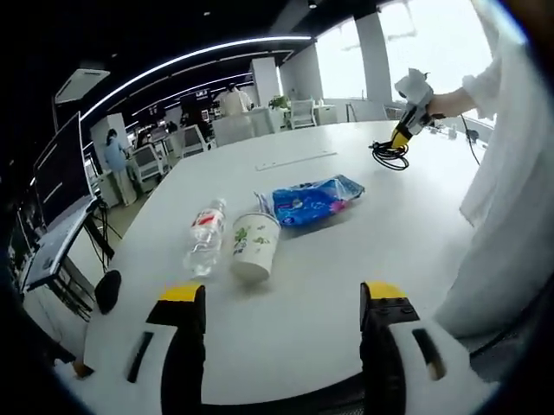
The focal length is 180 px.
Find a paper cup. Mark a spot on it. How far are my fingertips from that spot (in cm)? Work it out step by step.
Where the fingertips would meet: at (279, 276), depth ≈ 12.4 cm
Paper cup: at (256, 229), depth ≈ 21.4 cm
Forward = object depth - fingertip depth = 21.4 - 12.4 = 9.0 cm
Right of the fingertips ≈ -2.9 cm
Down from the fingertips ≈ -2.3 cm
Distance = sqrt(forward^2 + right^2 + down^2) = sqrt(9.0^2 + (-2.9)^2 + (-2.3)^2) = 9.7 cm
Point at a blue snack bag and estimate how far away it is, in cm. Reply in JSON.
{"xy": [305, 203], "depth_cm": 29.3}
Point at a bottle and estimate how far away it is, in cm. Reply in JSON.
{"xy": [209, 225], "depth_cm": 24.9}
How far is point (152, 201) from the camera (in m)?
0.49
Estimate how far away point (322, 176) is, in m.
0.42
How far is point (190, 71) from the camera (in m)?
3.75
